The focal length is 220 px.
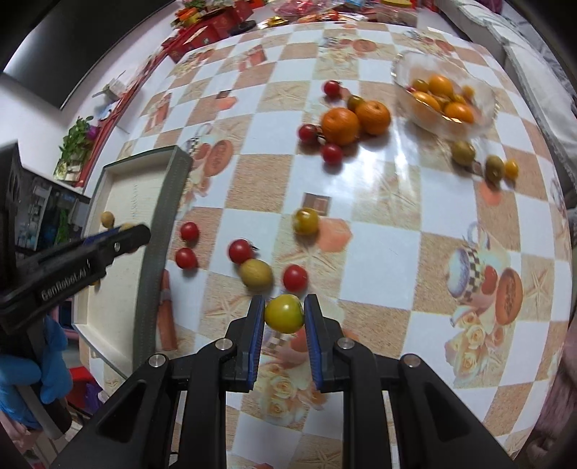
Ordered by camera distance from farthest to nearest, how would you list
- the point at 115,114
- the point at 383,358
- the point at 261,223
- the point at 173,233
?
the point at 115,114 → the point at 173,233 → the point at 261,223 → the point at 383,358

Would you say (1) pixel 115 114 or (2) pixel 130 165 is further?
(1) pixel 115 114

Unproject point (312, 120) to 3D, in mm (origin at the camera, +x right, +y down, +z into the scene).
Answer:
(32, -138, 215)

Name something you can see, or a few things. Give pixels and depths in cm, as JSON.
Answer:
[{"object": "yellow-green tomato", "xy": [283, 313], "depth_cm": 11.2}, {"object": "longan", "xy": [255, 274], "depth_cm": 17.2}, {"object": "yellow tomato", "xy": [305, 221], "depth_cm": 17.4}]

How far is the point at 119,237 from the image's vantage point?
0.132m

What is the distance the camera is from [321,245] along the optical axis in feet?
0.605

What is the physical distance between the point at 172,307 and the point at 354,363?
211 mm

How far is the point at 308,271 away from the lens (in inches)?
7.19

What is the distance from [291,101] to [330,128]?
96 millimetres

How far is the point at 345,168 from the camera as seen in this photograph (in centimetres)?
19.3

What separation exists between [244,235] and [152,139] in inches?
10.86

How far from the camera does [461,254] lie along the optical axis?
14.5 centimetres

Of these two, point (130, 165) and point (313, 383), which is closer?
point (313, 383)

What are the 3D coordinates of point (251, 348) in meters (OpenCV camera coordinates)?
(-0.012, 0.038, 0.076)

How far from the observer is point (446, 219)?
0.155 m

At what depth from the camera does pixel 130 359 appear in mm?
218

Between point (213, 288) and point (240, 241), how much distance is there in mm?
57

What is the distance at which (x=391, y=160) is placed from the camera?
0.594ft
